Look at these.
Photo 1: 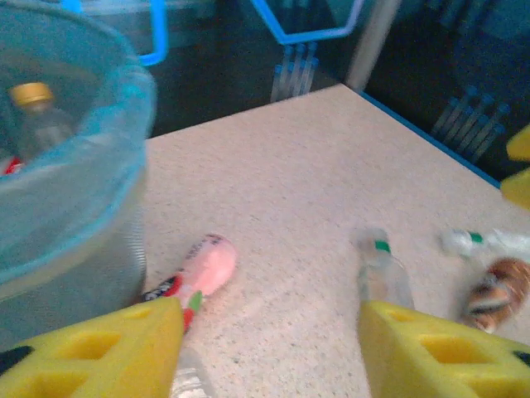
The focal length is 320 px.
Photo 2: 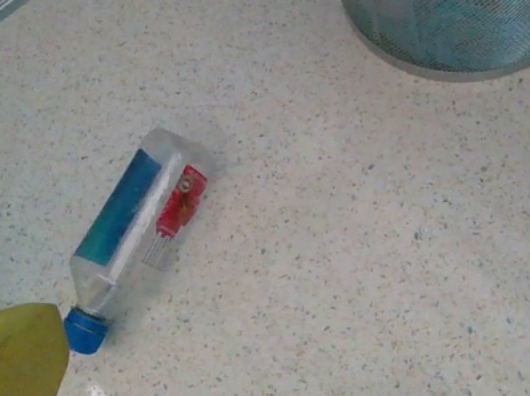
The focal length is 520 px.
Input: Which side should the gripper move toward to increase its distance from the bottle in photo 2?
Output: right
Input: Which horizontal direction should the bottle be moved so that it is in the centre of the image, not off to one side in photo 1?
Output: left
